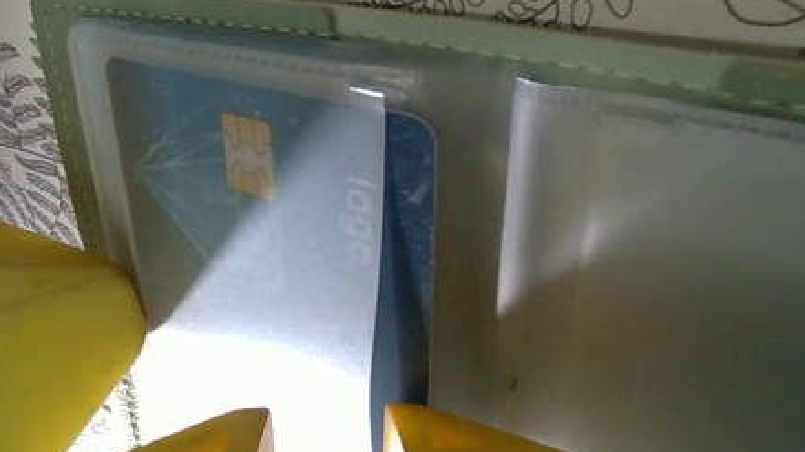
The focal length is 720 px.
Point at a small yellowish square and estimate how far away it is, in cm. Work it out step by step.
Position in the image: (249, 155)
Endpoints: (245, 117), (252, 195)
Apparent size = √((252 − 245)² + (195 − 117)²) = 78 px
Physical size ≈ 1.1 cm
Depth = focal length × physical size / apparent size = 720 × 1.1 / 78 = 10.2 cm
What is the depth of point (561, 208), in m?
0.07
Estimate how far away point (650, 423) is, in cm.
7.9
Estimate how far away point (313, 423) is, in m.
0.11
